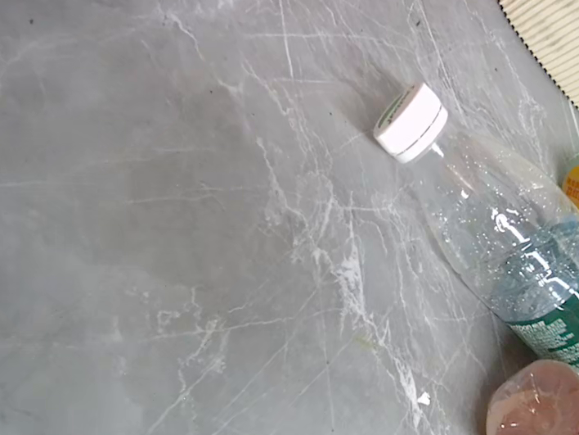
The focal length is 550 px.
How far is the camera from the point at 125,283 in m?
0.214

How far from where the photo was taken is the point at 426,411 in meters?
0.258

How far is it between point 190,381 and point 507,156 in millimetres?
222

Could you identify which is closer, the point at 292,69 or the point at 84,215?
the point at 84,215

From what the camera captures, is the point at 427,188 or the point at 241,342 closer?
the point at 241,342

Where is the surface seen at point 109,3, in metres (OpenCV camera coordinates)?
(-0.066, -0.075, 0.236)

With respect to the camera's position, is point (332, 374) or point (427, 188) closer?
point (332, 374)

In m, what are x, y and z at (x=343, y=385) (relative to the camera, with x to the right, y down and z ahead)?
(0.025, 0.071, 0.241)

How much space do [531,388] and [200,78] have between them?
0.200 m

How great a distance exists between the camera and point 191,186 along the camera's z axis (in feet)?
0.765

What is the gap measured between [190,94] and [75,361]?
10.6 centimetres

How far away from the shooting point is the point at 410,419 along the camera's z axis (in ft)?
0.829

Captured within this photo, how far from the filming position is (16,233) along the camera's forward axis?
0.204 meters

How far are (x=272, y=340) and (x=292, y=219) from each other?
51 millimetres

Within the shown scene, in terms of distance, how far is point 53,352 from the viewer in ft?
0.654

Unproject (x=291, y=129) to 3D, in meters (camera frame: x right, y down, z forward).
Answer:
(0.003, -0.037, 0.260)

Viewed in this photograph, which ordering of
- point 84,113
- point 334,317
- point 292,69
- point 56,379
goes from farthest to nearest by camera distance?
1. point 292,69
2. point 334,317
3. point 84,113
4. point 56,379

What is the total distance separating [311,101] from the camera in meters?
0.268

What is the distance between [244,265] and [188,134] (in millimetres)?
54

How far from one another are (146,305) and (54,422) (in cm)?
4.6

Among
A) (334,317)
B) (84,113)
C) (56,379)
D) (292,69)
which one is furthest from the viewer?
(292,69)

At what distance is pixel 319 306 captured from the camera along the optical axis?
24.5 cm

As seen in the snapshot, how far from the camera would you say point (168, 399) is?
8.28 inches
